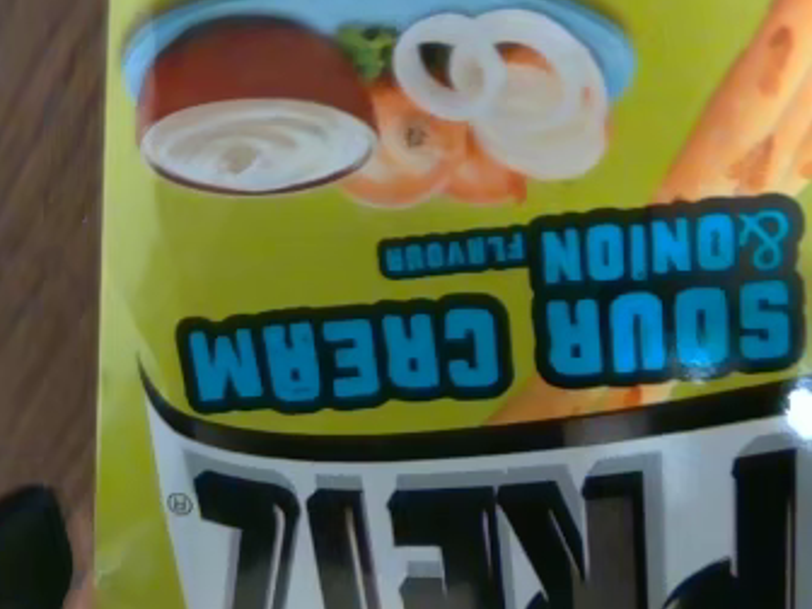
To reach the yellow-green Pretz packet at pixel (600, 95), how far do I go left or right, up or down, forward or back?
Right: 14 mm, up: 56 mm and back: 11 mm.
